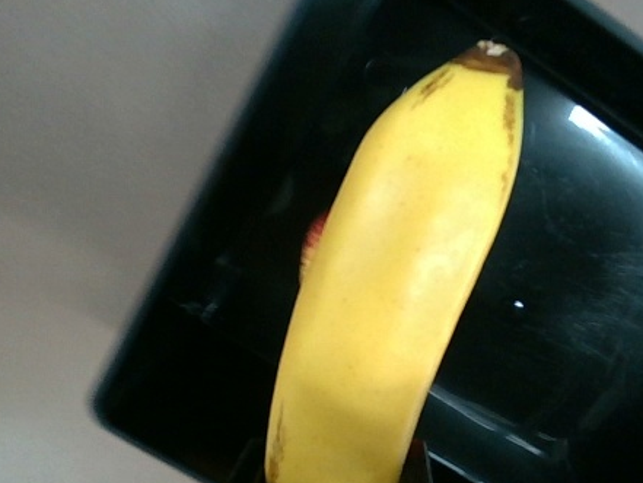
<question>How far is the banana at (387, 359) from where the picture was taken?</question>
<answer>Roughly 11.8cm</answer>
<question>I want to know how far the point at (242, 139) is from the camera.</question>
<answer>Roughly 21.8cm</answer>
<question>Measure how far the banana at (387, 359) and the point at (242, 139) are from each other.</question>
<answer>Roughly 12.6cm</answer>
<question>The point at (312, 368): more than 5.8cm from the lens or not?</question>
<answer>Yes</answer>
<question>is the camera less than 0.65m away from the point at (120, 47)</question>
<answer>Yes</answer>
